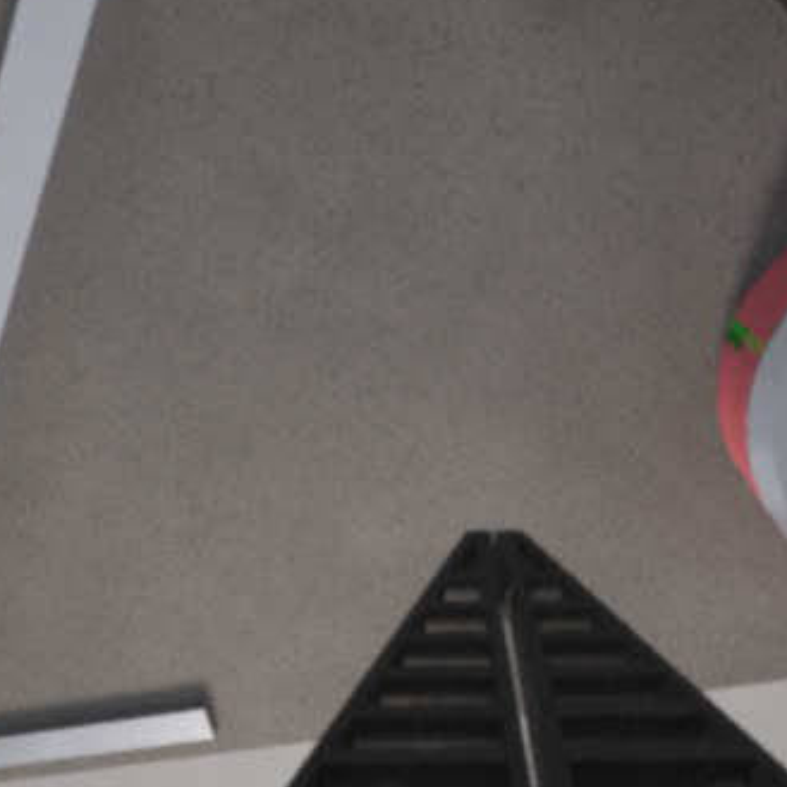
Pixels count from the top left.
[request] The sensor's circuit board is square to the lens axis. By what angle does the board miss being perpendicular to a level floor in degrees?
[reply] about 71 deg
